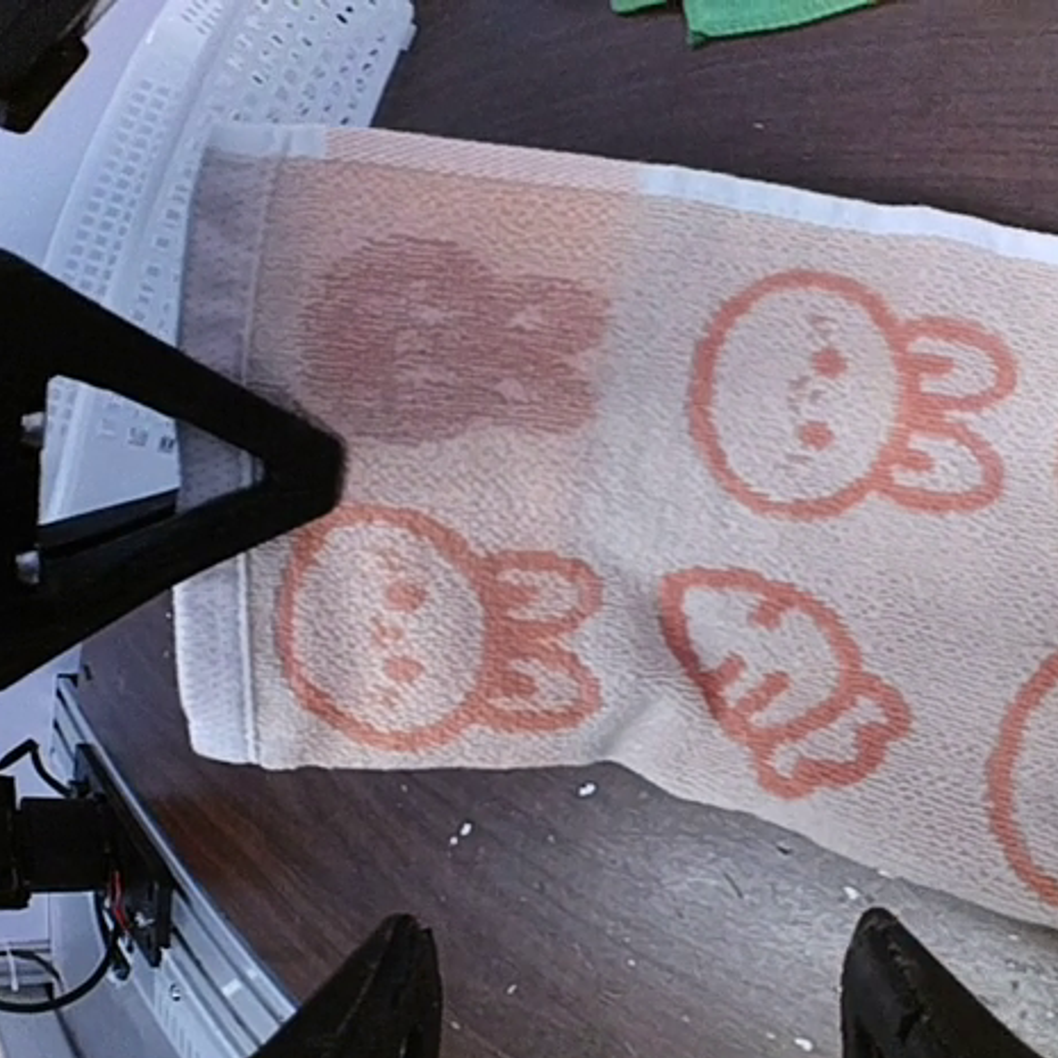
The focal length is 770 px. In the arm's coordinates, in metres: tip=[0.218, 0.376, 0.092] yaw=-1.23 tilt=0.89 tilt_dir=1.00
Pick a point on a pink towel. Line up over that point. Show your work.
Pink towel: pixel (908, 533)
Where the gripper would land: (857, 860)
Error right in the image ≈ 0.022 m
Error up in the image ≈ 0.067 m
Image right, in the arm's axes = (cos(yaw), sin(yaw)) = (cos(-1.23), sin(-1.23)) = (0.334, -0.942)
Image up, in the arm's axes = (-sin(yaw), cos(yaw)) = (0.942, 0.334)
Move = error right · image right + error up · image up = 0.022 · (0.334, -0.942) + 0.067 · (0.942, 0.334) = (0.070, 0.002) m
Target = tip + move = (0.218, 0.376) + (0.070, 0.002) = (0.288, 0.378) m
Length of the move = √(0.070² + 0.002²) = 0.070 m
Lined up before the move (within 0.02 m)? 0.070 ≥ 0.02, so no
